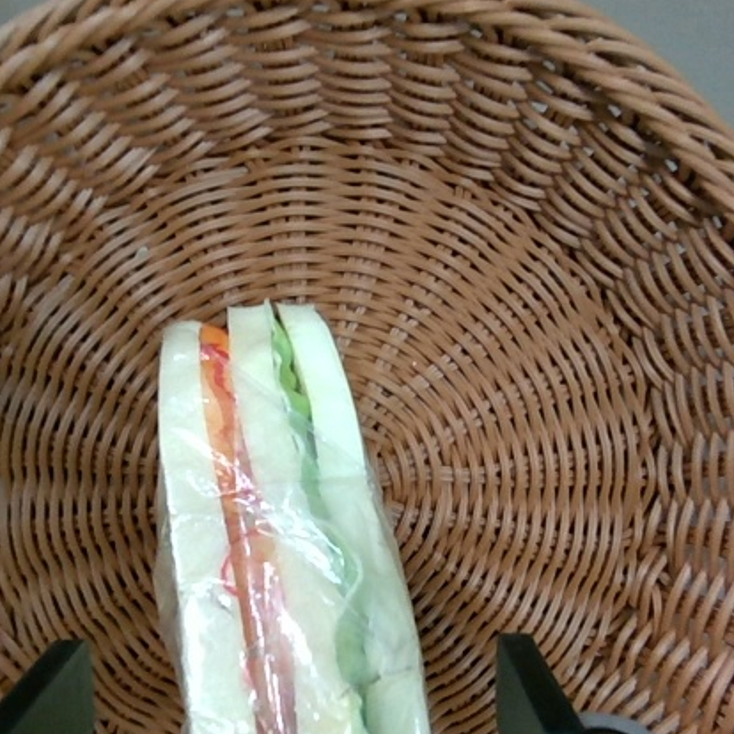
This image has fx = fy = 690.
[request] To bring the sandwich at column 282, row 584 to the basket at column 570, row 291, should the robot move it toward the left or the right side of the image? Answer in JSON.
[reply] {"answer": "right"}
[request] The basket at column 570, row 291 doesn't move. Which direction in the frame, up or down, does the sandwich at column 282, row 584 have to travel to reach it? Answer in JSON.
[reply] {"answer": "up"}
[request] which direction in depth does the basket at column 570, row 291 travel to get to the sandwich at column 282, row 584: farther from the camera or closer to it? Answer in JSON.
[reply] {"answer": "closer"}
